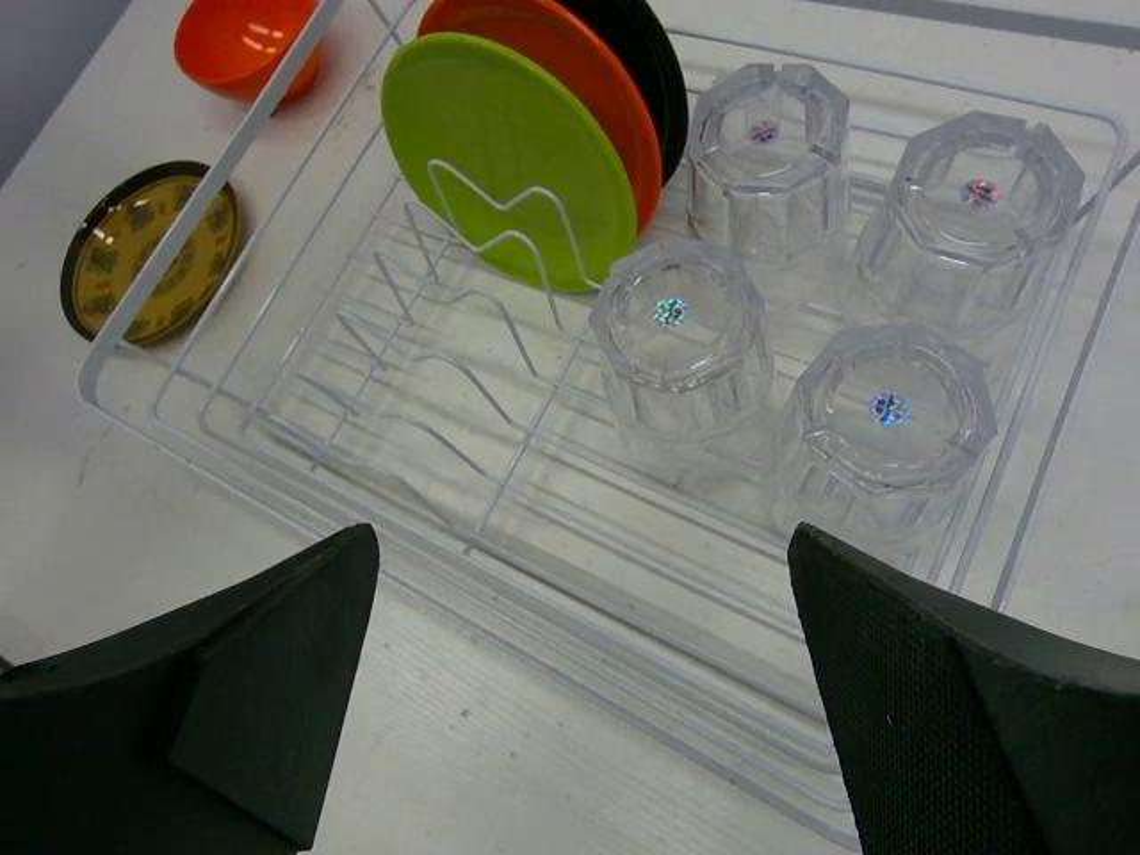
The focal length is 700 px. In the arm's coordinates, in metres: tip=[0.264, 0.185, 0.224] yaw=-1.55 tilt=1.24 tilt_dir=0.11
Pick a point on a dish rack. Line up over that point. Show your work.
Dish rack: pixel (366, 374)
Spot straight below the gripper: (694, 620)
Error right in the picture ≈ -0.192 m
Error up in the picture ≈ 0.151 m
Picture right, in the arm's axes = (cos(yaw), sin(yaw)) = (cos(-1.55), sin(-1.55)) = (0.021, -1.000)
Picture up, in the arm's axes = (-sin(yaw), cos(yaw)) = (1.000, 0.021)
Move = error right × picture right + error up × picture up = -0.192 × (0.021, -1.000) + 0.151 × (1.000, 0.021) = (0.147, 0.195) m
Goal = tip + move = (0.264, 0.185) + (0.147, 0.195) = (0.411, 0.380) m
Length of the move = √(0.147² + 0.195²) = 0.244 m
Lined up already (within 0.02 m)? 0.244 ≥ 0.02, so no
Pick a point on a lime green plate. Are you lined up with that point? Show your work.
Lime green plate: pixel (465, 102)
Spot straight below the gripper: (694, 620)
Error right in the picture ≈ -0.078 m
Error up in the picture ≈ 0.224 m
Picture right, in the arm's axes = (cos(yaw), sin(yaw)) = (cos(-1.55), sin(-1.55)) = (0.021, -1.000)
Picture up, in the arm's axes = (-sin(yaw), cos(yaw)) = (1.000, 0.021)
Move = error right × picture right + error up × picture up = -0.078 × (0.021, -1.000) + 0.224 × (1.000, 0.021) = (0.222, 0.083) m
Goal = tip + move = (0.264, 0.185) + (0.222, 0.083) = (0.486, 0.268) m
Length of the move = √(0.222² + 0.083²) = 0.237 m
Lined up (within 0.02 m)? 0.237 ≥ 0.02, so no
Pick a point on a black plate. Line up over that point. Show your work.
Black plate: pixel (631, 40)
Spot straight below the gripper: (694, 620)
Error right in the picture ≈ 0.000 m
Error up in the picture ≈ 0.241 m
Picture right, in the arm's axes = (cos(yaw), sin(yaw)) = (cos(-1.55), sin(-1.55)) = (0.021, -1.000)
Picture up, in the arm's axes = (-sin(yaw), cos(yaw)) = (1.000, 0.021)
Move = error right × picture right + error up × picture up = 0.000 × (0.021, -1.000) + 0.241 × (1.000, 0.021) = (0.241, 0.005) m
Goal = tip + move = (0.264, 0.185) + (0.241, 0.005) = (0.505, 0.190) m
Length of the move = √(0.241² + 0.005²) = 0.241 m
Lined up already (within 0.02 m)? 0.241 ≥ 0.02, so no
